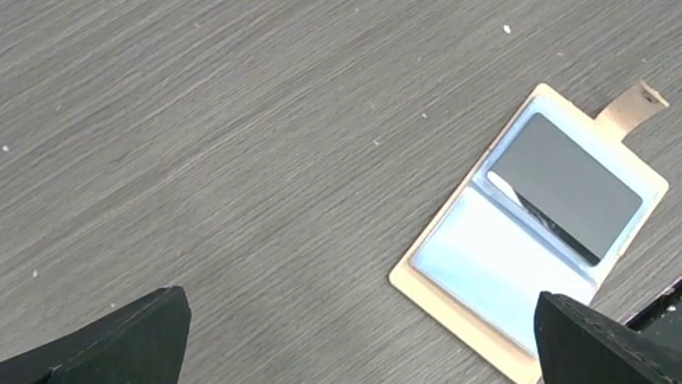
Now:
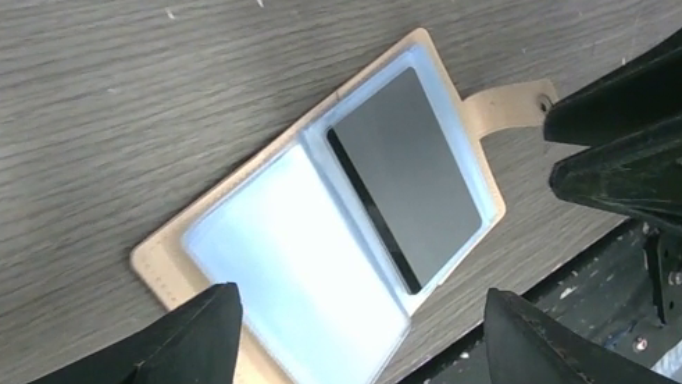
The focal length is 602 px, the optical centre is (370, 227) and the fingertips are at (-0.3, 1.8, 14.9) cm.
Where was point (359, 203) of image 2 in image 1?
[528, 213]
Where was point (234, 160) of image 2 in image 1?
[435, 210]
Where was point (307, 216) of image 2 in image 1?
[491, 231]
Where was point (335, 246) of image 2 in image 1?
[518, 246]
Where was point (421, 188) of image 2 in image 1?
[576, 191]
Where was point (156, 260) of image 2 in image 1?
[403, 277]
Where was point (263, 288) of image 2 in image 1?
[471, 281]
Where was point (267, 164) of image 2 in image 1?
[453, 206]
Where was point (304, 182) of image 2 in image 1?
[483, 210]
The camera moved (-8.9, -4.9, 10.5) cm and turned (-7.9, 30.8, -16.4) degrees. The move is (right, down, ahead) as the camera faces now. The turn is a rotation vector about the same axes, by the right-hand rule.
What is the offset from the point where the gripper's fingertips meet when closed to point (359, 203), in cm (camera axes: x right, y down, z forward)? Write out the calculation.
In image 1: (528, 213)
Lens distortion: small
With the camera's turn undone = (528, 213) rotated by (7.9, -30.8, 16.4) degrees = (210, 126)
Parallax in x = 210 - 359 = -149 px
Pixels from centre = 210 - 370 = -160 px
Depth = (focal length · move right - pixels from centre · move ahead) / parallax = (602 · (-8.9) - (-160) · 10.5) / (-149) = (-5357.8 - (-1680)) / (-149) = -3677.8 / (-149) = 24.7 cm
Right of the camera = (x - centre x) · depth / focal length = (359 - 370) · 24.7 / 602 = -0.5 cm
Down from the camera = (y - centre y) · depth / focal length = (203 - 227) · 24.7 / 602 = -1.0 cm
Offset = (right, down, depth) - fingertips = (-0.5, -1.0, 24.7) - (-0.3, 1.8, 14.9) = (-0.2, -2.8, 9.8) cm
Would closing now pinch that exact spot? no
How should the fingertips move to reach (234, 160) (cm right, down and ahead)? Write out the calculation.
In image 1: (435, 210)
Lens distortion: small
With the camera's turn undone = (435, 210) rotated by (7.9, -30.8, 16.4) degrees = (113, 91)
Parallax in x = 113 - 234 = -121 px
Pixels from centre = 113 - 370 = -257 px
Depth = (focal length · move right - pixels from centre · move ahead) / parallax = (602 · (-8.9) - (-257) · 10.5) / (-121) = (-5357.8 - (-2698.5)) / (-121) = -2659.3 / (-121) = 22.0 cm
Right of the camera = (x - centre x) · depth / focal length = (234 - 370) · 22.0 / 602 = -5.0 cm
Down from the camera = (y - centre y) · depth / focal length = (160 - 227) · 22.0 / 602 = -2.4 cm
Offset = (right, down, depth) - fingertips = (-5.0, -2.4, 22.0) - (-0.3, 1.8, 14.9) = (-4.7, -4.2, 7.1) cm
Would closing now pinch that exact spot? no
